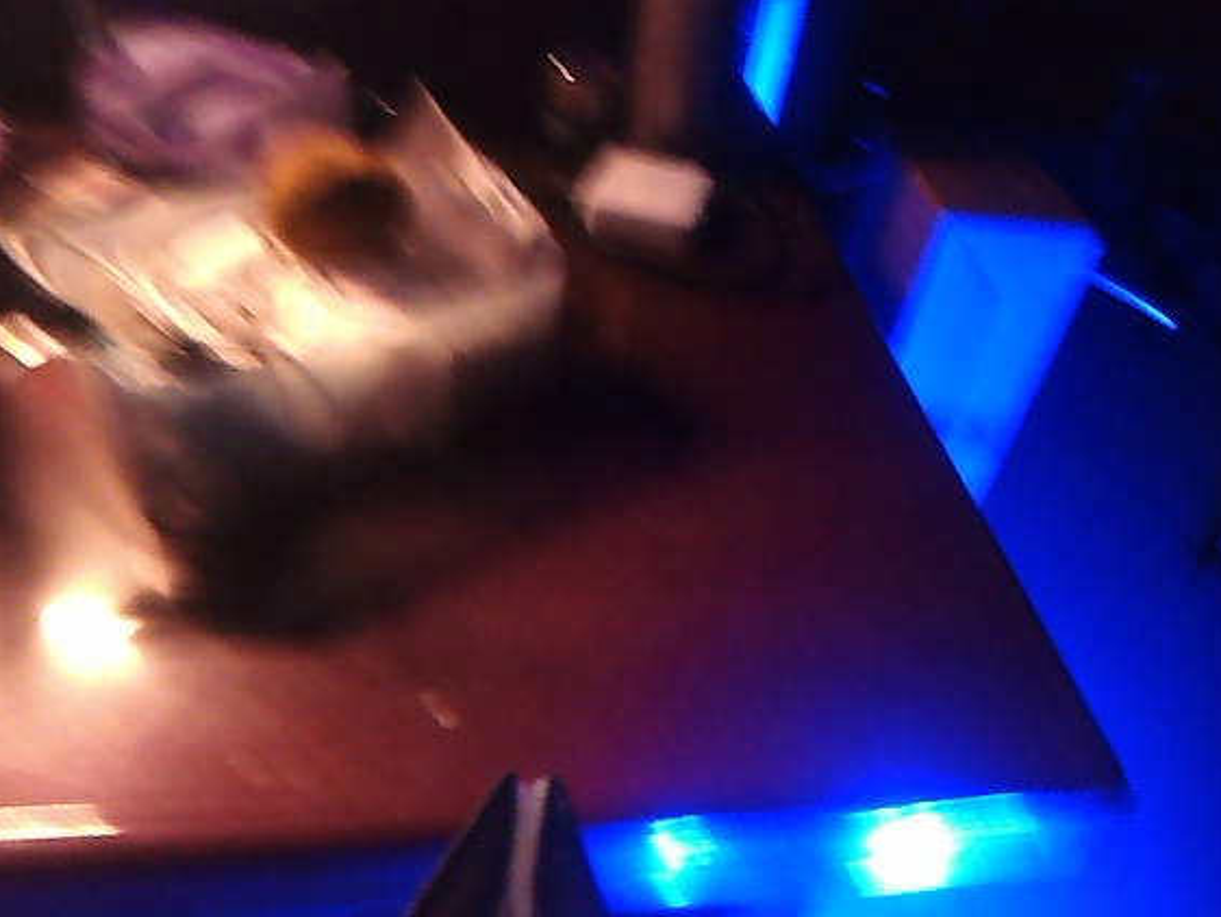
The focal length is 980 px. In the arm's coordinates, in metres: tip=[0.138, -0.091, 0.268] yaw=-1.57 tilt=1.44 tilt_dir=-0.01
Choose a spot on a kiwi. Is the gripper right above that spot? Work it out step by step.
Kiwi: pixel (335, 201)
Going straight down, the gripper lands: below the image
Offset right in the image ≈ -0.125 m
Offset up in the image ≈ 0.381 m
Image right, in the arm's axes = (cos(yaw), sin(yaw)) = (cos(-1.57), sin(-1.57)) = (0.001, -1.000)
Image up, in the arm's axes = (-sin(yaw), cos(yaw)) = (1.000, 0.001)
Move = offset right × image right + offset up × image up = -0.125 × (0.001, -1.000) + 0.381 × (1.000, 0.001) = (0.381, 0.125) m
Goal = tip + move = (0.138, -0.091) + (0.381, 0.125) = (0.519, 0.034) m
Distance to move = √(0.381² + 0.125²) = 0.401 m
Lined up (within 0.02 m)? 0.401 ≥ 0.02, so no
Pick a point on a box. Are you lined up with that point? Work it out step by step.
Box: pixel (281, 320)
Going straight down, the gripper lands: below the image
Offset right in the image ≈ -0.146 m
Offset up in the image ≈ 0.345 m
Image right, in the arm's axes = (cos(yaw), sin(yaw)) = (cos(-1.57), sin(-1.57)) = (0.001, -1.000)
Image up, in the arm's axes = (-sin(yaw), cos(yaw)) = (1.000, 0.001)
Move = offset right × image right + offset up × image up = -0.146 × (0.001, -1.000) + 0.345 × (1.000, 0.001) = (0.345, 0.146) m
Goal = tip + move = (0.138, -0.091) + (0.345, 0.146) = (0.483, 0.055) m
Distance to move = √(0.345² + 0.146²) = 0.375 m
Lined up (within 0.02 m)? 0.375 ≥ 0.02, so no
